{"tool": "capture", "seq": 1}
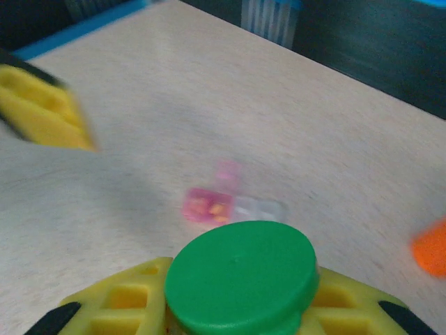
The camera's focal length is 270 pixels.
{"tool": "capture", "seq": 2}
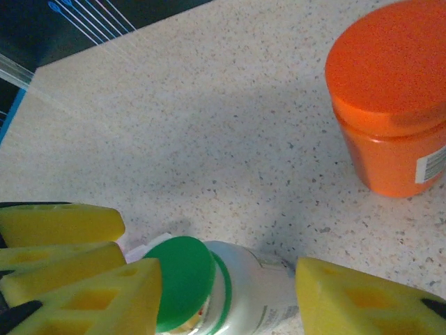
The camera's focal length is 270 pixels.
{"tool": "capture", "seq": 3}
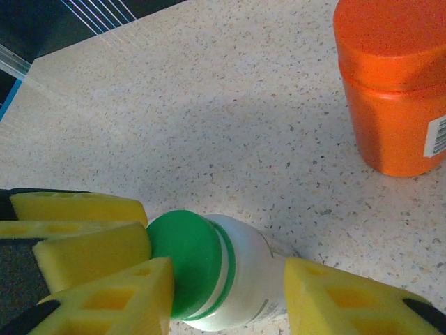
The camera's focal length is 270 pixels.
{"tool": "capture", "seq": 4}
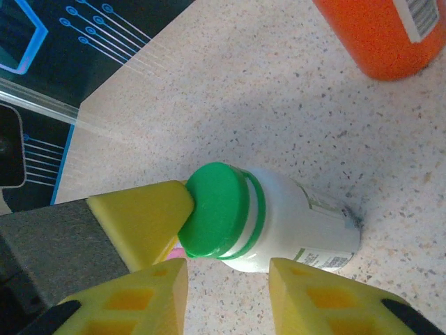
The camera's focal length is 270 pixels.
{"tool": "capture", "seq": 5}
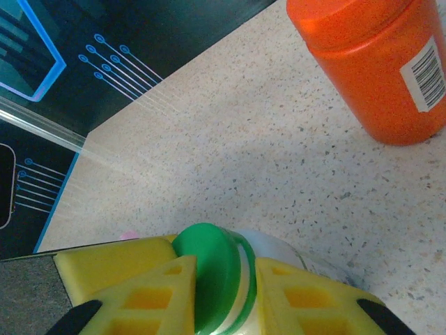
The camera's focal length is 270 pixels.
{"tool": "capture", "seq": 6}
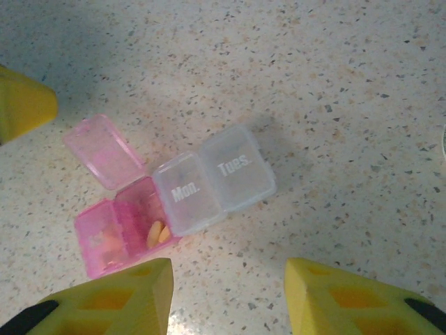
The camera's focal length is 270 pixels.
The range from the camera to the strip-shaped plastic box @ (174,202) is 14.1 cm.
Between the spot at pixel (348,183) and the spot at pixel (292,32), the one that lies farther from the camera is the spot at pixel (292,32).
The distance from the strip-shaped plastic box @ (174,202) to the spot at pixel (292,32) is 12.3 cm.
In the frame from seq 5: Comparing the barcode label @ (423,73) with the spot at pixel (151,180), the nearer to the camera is the barcode label @ (423,73).
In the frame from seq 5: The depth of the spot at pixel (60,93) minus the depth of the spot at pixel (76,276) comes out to 54.2 cm.
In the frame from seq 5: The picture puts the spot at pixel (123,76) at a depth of 53.7 cm.
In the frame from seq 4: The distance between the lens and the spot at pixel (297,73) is 23.7 cm.
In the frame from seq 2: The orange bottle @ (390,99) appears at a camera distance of 9.4 cm.
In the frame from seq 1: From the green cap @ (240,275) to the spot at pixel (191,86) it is 46.9 cm.
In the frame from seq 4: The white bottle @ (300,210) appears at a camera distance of 12.1 cm.
